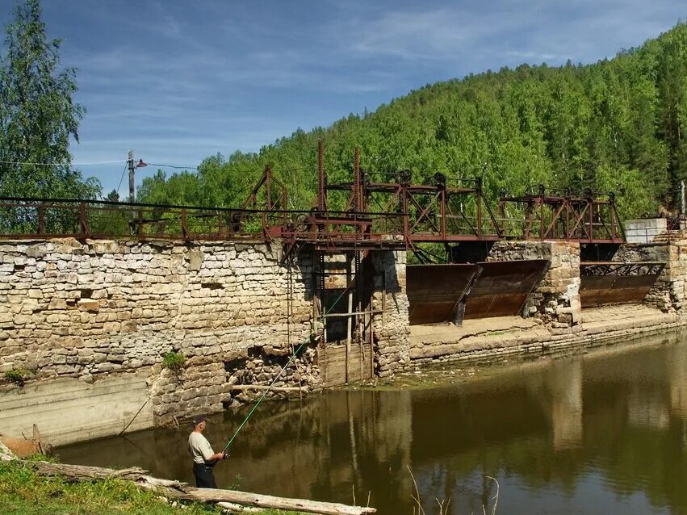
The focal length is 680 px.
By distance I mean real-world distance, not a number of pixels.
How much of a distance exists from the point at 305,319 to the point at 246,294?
2060 mm

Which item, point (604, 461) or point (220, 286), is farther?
point (220, 286)

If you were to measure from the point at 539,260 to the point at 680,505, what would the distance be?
18.7 metres

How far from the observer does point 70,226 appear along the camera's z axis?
84.2 ft

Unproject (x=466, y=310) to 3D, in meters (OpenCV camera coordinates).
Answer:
(5.23, 2.26, 28.50)

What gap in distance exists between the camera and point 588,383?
21.7 m

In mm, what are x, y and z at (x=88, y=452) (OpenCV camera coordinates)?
(-5589, 4295, 15096)

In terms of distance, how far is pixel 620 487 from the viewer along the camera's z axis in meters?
12.3

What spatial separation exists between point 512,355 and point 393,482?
15.2m

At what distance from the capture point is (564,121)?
72.0 m

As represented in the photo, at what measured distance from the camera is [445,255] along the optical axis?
36764 millimetres

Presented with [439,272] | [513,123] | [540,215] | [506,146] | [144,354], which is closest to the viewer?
[144,354]

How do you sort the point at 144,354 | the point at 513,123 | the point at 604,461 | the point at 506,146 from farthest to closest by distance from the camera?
the point at 513,123, the point at 506,146, the point at 144,354, the point at 604,461

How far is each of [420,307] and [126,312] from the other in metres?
13.0

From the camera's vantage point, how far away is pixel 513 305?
30195 mm

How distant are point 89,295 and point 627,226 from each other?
113ft

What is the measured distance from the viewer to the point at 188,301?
58.9 feet

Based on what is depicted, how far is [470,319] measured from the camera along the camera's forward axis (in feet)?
94.6

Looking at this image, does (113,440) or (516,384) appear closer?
(113,440)

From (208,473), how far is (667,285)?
3203cm

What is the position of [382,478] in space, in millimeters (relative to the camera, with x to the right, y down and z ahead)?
(765, 4355, 13147)

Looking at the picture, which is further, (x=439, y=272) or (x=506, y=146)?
(x=506, y=146)

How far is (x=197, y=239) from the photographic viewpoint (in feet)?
60.4
